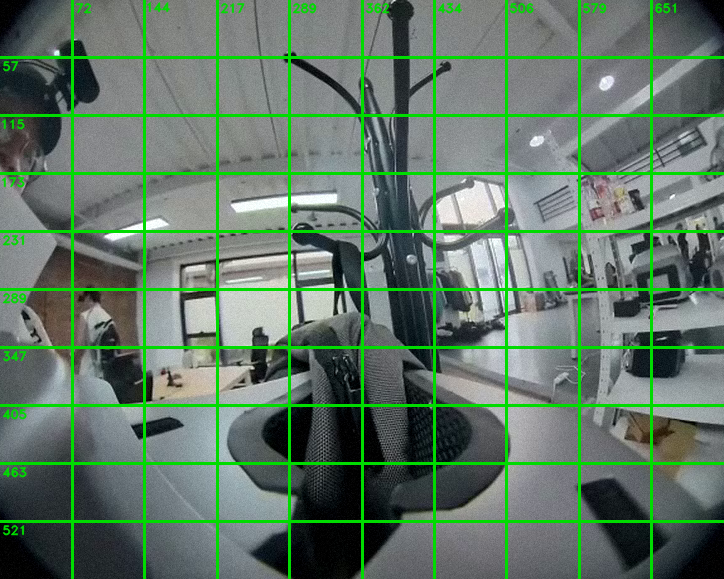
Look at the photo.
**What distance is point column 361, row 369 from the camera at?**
0.10 meters

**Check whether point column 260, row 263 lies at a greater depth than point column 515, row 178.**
no

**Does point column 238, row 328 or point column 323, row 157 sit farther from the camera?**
point column 238, row 328

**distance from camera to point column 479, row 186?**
4.33 meters

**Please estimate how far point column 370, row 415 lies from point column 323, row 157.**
2.16 meters

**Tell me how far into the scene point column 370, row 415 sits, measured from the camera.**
0.09 meters

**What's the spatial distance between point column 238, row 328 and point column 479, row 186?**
6.77 meters

